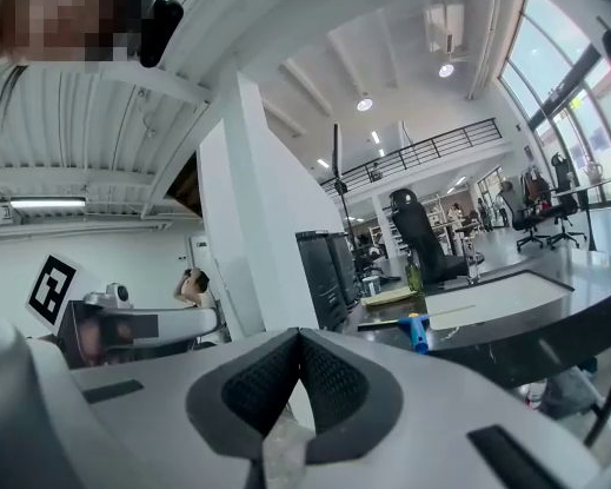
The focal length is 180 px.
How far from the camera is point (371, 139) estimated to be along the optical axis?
20.040 ft

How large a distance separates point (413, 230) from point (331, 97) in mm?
6301

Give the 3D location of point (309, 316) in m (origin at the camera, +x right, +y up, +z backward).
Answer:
(0.023, -0.431, -1.023)

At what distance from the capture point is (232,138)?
1.037 metres

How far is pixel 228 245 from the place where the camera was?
1.708 m

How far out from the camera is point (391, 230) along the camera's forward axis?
6.126 meters

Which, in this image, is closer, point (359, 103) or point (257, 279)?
point (257, 279)

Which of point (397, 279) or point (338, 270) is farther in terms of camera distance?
point (397, 279)

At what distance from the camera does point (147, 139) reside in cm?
153.3

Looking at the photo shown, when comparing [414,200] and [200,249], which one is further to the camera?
[200,249]

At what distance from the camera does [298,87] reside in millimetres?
4730

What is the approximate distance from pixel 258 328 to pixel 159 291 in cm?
312.4

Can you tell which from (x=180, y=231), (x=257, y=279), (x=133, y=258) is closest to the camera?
(x=257, y=279)

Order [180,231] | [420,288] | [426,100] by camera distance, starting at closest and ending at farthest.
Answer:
[420,288] → [180,231] → [426,100]

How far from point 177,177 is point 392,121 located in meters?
6.903

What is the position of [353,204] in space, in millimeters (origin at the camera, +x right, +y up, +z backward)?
(1801, 1493, -6467)

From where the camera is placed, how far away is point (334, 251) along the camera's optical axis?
214.9 cm

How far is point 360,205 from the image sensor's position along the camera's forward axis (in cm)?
648.3

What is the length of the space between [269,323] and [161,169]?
240.5 centimetres

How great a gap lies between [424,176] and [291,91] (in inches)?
202.24

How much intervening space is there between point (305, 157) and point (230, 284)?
7.028 meters

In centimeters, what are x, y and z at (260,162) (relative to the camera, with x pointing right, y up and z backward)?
(-26.8, 50.0, -100.4)

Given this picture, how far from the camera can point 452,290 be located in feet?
1.899
